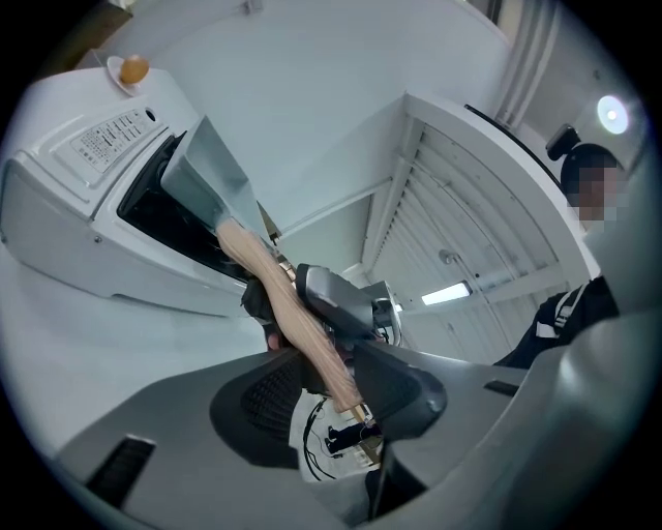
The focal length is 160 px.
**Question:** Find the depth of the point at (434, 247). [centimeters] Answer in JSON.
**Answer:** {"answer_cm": 214.5}

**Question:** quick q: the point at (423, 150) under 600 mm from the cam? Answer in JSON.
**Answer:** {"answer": false}

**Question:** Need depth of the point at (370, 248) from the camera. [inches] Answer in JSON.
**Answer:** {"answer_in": 158.4}

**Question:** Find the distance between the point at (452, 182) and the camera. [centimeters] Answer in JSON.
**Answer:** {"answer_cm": 133.7}

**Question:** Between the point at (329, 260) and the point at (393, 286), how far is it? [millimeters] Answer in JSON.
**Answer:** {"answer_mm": 2160}

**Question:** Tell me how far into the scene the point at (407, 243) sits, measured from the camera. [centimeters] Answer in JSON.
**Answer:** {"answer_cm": 281.3}

